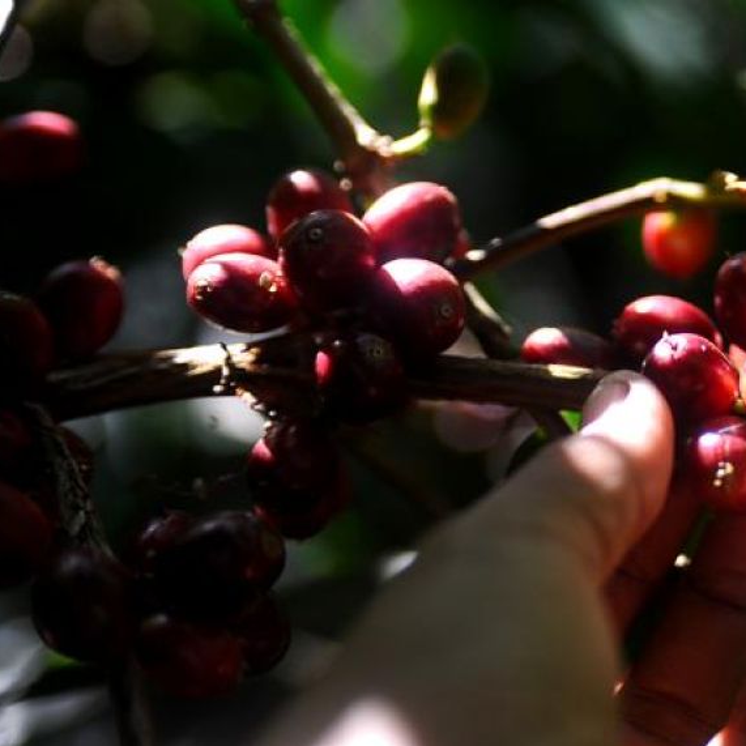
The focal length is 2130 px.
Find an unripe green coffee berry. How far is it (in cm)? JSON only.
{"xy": [452, 92], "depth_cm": 28.7}
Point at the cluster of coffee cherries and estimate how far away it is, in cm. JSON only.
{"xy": [745, 369], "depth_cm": 25.4}
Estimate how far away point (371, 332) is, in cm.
25.7
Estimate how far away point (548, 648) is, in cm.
21.5
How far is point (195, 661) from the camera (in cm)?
24.6
